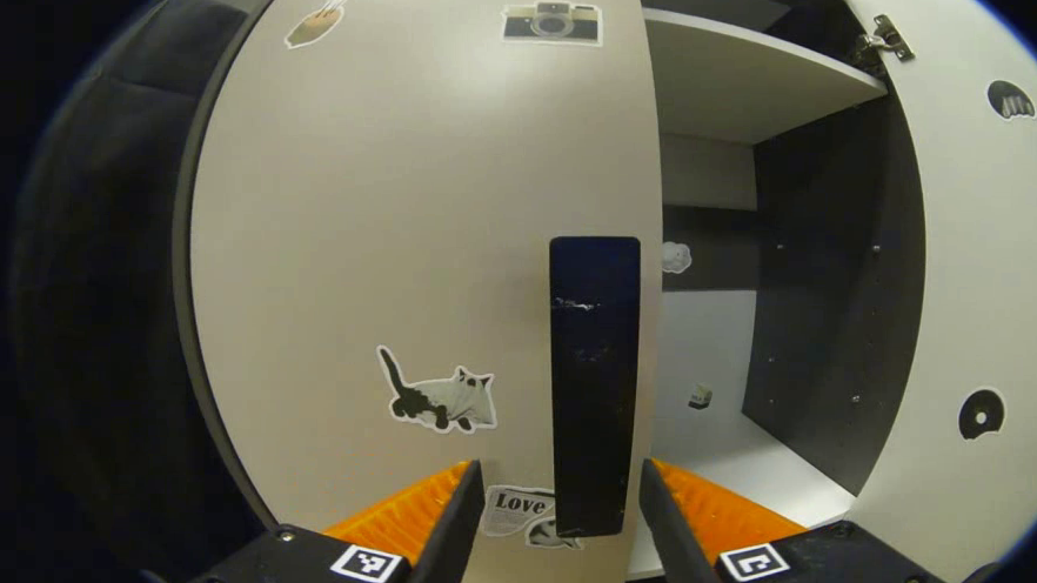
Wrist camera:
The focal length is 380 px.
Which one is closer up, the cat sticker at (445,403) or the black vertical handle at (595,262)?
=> I'd say the black vertical handle.
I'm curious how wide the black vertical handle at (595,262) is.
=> Just about 2.8 cm.
